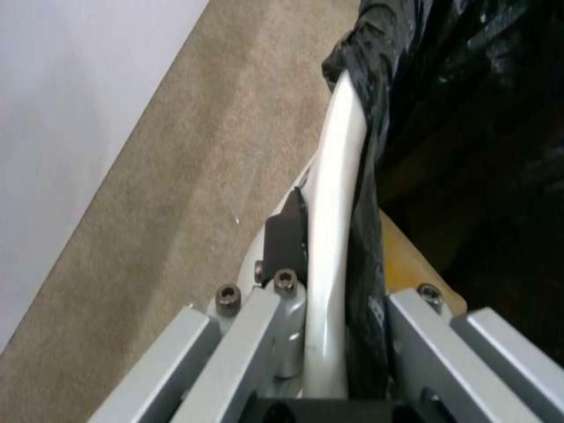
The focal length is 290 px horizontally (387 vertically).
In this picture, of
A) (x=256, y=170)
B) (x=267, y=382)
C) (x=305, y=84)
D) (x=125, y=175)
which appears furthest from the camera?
(x=305, y=84)

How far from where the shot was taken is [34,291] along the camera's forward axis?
15.77 inches

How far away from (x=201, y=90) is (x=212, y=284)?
33.9 cm

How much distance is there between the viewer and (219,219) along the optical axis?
0.57m

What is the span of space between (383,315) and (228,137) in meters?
0.59

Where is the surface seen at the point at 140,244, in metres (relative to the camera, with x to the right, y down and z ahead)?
(-0.244, 0.043, 0.496)

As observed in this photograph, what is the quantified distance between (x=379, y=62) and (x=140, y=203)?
50.9 centimetres

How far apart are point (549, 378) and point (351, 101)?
7.6cm

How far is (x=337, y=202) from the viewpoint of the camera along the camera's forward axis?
0.10m

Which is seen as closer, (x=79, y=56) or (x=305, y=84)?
(x=79, y=56)

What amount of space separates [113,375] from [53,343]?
87 millimetres

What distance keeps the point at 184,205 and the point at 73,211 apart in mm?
175

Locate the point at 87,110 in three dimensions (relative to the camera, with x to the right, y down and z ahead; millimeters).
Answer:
(-258, -100, 380)

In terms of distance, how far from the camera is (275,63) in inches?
30.74

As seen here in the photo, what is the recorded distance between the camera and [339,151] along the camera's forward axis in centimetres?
9.8

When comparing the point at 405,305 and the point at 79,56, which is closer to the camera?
the point at 405,305

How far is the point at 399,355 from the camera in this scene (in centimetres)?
8.5

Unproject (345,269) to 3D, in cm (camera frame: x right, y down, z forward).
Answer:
(2.0, 1.4, 9.3)

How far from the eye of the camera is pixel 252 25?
798mm

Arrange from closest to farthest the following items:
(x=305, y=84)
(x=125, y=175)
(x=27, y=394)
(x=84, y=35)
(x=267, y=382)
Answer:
1. (x=267, y=382)
2. (x=84, y=35)
3. (x=27, y=394)
4. (x=125, y=175)
5. (x=305, y=84)

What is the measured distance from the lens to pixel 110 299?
1.480ft

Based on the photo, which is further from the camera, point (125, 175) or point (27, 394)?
point (125, 175)

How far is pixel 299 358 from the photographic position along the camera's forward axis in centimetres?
9.2
